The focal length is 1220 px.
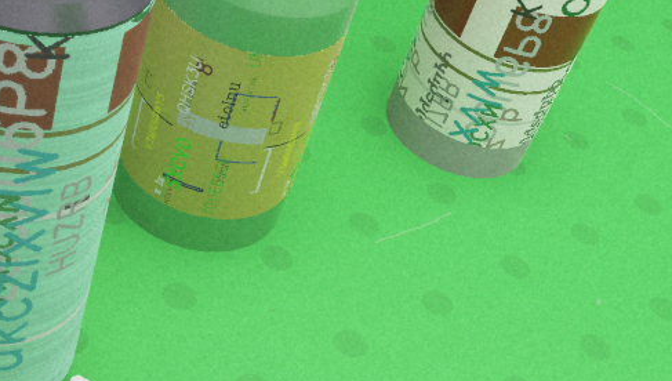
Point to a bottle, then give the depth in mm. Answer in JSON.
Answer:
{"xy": [240, 47], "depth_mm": 328}

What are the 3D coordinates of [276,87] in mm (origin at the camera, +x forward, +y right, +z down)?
(340, -17, -29)

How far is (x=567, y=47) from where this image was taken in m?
0.41

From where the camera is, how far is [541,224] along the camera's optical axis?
0.44 m

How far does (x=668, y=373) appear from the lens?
1.322 ft

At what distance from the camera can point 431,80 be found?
430 mm

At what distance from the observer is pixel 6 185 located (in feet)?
0.84

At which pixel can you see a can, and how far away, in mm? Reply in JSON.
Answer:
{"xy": [3, 135], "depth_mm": 245}

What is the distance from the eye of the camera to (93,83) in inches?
9.63

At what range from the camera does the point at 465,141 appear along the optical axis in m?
0.44

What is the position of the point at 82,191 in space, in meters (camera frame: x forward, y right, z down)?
(0.268, -0.056, 0.000)

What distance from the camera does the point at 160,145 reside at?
14.11 inches
